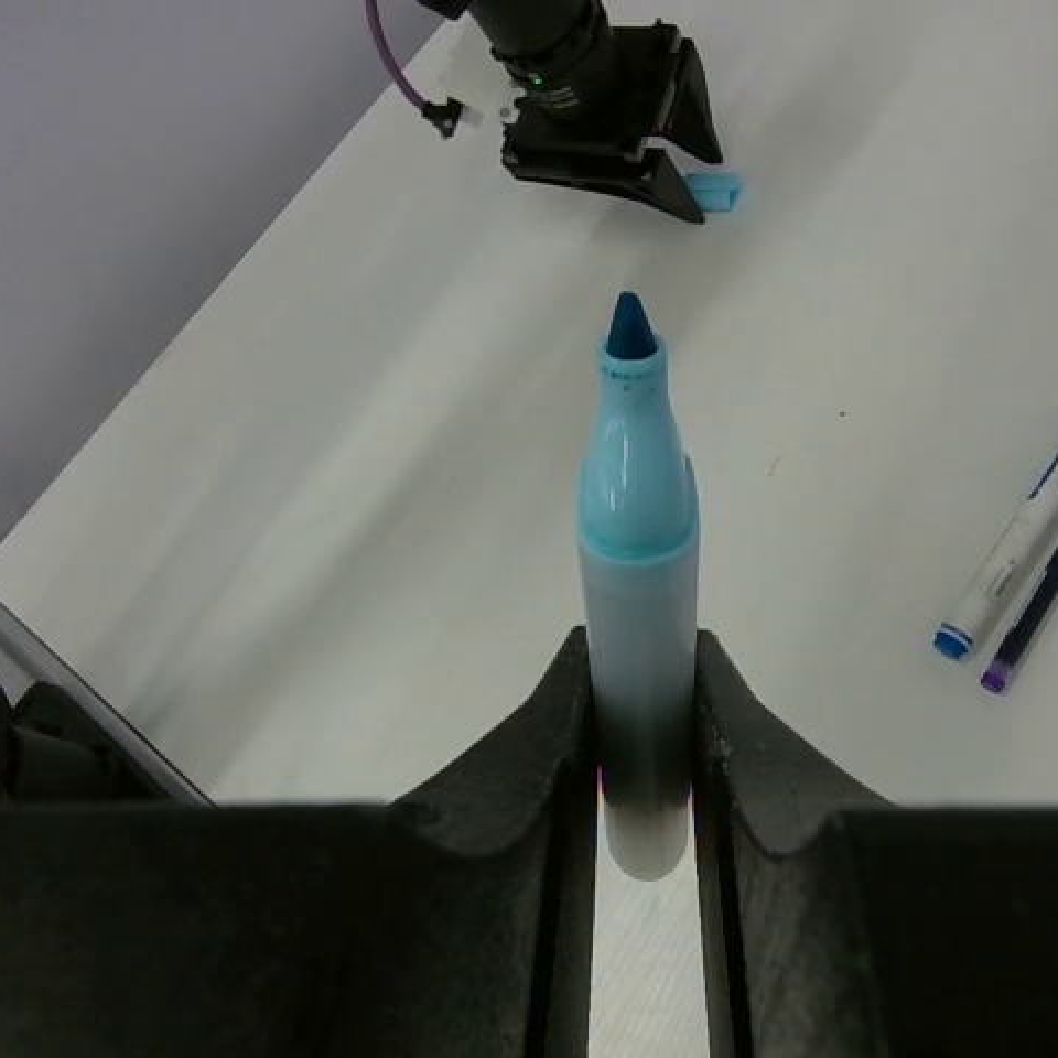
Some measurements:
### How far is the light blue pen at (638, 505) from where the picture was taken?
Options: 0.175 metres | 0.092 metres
0.092 metres

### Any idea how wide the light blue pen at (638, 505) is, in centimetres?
1.3 centimetres.

